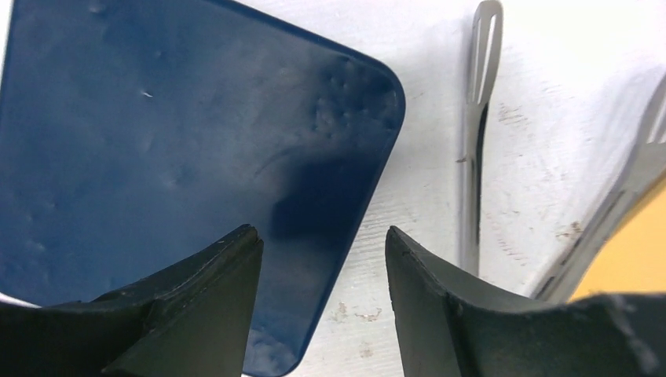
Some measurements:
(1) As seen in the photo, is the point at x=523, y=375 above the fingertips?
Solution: no
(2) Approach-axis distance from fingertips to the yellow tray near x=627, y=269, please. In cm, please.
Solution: 3.0 centimetres
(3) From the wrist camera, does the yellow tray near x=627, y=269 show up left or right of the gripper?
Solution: right
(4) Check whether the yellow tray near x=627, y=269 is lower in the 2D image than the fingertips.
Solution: yes
